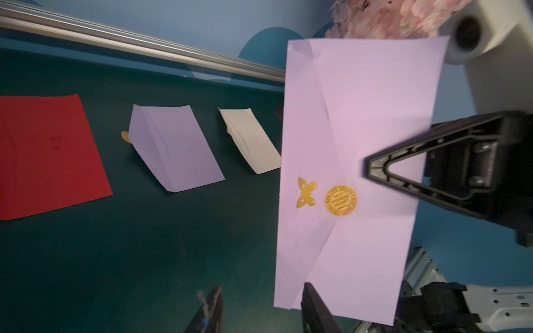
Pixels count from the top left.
The approach-axis offset between the TCP and the round gold seal at pixel [340, 200] is 6 centimetres.
Pointing the fingers straight at the envelope at pixel [360, 129] calls for a shift of 7 centimetres to the right and 6 centimetres up.
The off-center distance of the round gold seal at pixel [340, 200] from the gripper centerline is 6 centimetres to the right.
The side offset from the fingertips to the gold butterfly sticker at pixel [306, 192] works out to 3 centimetres to the right.
